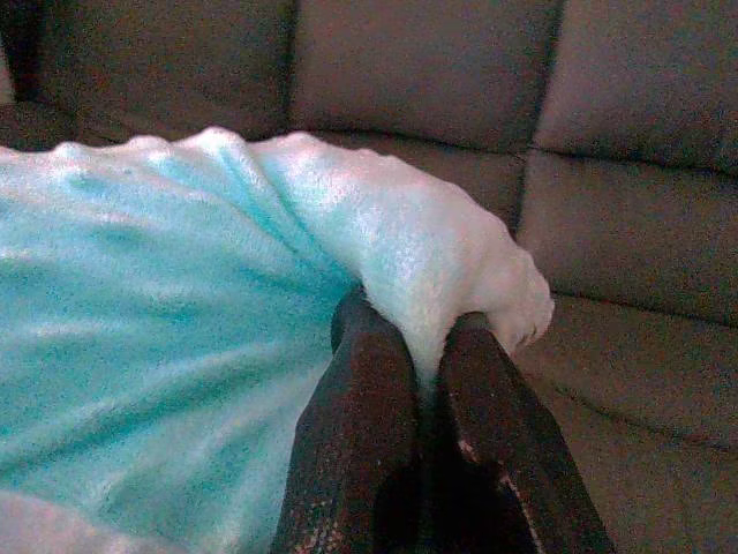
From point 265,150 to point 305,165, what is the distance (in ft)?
0.06

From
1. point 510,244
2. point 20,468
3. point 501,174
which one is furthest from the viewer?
point 501,174

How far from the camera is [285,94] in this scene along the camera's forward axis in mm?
918

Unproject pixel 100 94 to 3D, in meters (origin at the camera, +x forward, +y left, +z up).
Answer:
(0.924, 0.538, 0.355)

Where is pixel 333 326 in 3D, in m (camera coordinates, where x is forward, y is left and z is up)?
(0.094, 0.007, -0.011)

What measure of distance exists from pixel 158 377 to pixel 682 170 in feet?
2.97

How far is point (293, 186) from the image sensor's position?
0.360 ft

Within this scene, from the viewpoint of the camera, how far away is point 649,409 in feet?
1.87

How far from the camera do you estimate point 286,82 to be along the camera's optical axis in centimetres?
90.6

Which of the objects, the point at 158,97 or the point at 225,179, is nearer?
the point at 225,179

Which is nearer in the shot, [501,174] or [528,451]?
[528,451]

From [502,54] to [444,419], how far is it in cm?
85.4

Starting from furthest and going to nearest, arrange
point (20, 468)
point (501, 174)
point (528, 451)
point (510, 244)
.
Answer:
point (501, 174), point (510, 244), point (20, 468), point (528, 451)

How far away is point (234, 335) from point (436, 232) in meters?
0.05

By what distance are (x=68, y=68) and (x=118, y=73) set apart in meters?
0.13

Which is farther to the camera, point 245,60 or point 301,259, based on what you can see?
point 245,60

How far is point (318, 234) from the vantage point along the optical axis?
10.4 cm

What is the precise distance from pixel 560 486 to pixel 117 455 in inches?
3.04

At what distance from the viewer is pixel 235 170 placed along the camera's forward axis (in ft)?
0.38

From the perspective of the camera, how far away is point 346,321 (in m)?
0.08

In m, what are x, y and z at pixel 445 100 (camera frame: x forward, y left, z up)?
(0.834, -0.135, 0.307)

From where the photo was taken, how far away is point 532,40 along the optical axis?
0.78 metres

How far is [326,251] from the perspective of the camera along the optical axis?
0.10 m
